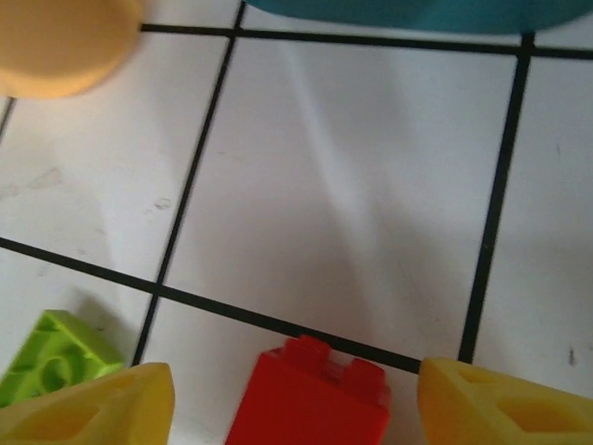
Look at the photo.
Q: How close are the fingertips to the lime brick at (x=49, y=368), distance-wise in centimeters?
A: Distance is 9.0 cm.
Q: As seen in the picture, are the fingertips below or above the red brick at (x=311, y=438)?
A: The fingertips appear above the red brick at (x=311, y=438) in the picture.
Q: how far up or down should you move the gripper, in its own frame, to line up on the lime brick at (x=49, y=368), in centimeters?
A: The gripper's vertical error to the lime brick at (x=49, y=368), expressed in its own frame, is 2.6 cm down.
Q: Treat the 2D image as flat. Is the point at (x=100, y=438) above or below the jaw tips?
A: The point at (x=100, y=438) appears below the jaw tips in the 2D image.
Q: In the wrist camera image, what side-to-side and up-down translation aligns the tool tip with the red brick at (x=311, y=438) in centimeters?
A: 0.4 cm right and 0.5 cm down should do it.
